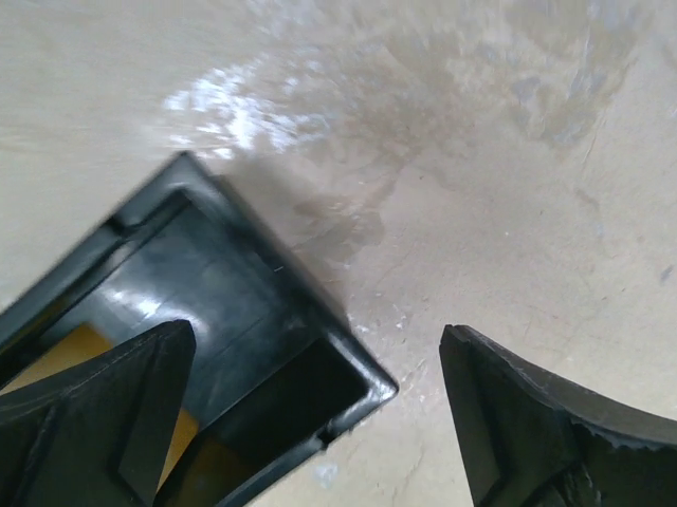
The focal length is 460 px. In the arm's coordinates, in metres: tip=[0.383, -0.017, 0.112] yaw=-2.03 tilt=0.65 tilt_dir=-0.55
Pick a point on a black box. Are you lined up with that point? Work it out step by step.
Black box: at (234, 285)
Spot straight below the gripper: (310, 267)
Gap right in the image ≈ -0.040 m
Gap up in the image ≈ -0.007 m
Image right, in the arm's axes = (cos(yaw), sin(yaw)) = (cos(-2.03), sin(-2.03)) = (-0.443, -0.896)
Image up, in the arm's axes = (-sin(yaw), cos(yaw)) = (0.896, -0.443)
Move = gap right × image right + gap up × image up = -0.040 × (-0.443, -0.896) + (-0.007) × (0.896, -0.443) = (0.011, 0.039) m
Target = tip + move = (0.383, -0.017) + (0.011, 0.039) = (0.394, 0.022) m
Distance to move = √(0.011² + 0.039²) = 0.041 m
Lined up (within 0.02 m)? 0.041 ≥ 0.02, so no
